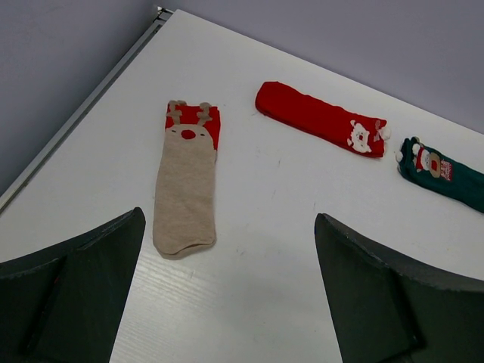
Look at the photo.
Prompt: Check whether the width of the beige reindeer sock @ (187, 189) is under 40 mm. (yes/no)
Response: No

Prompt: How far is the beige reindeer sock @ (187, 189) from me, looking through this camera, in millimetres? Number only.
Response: 404

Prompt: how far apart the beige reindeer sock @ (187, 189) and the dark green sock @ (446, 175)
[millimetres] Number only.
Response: 449

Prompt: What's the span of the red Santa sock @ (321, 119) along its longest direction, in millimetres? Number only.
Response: 235

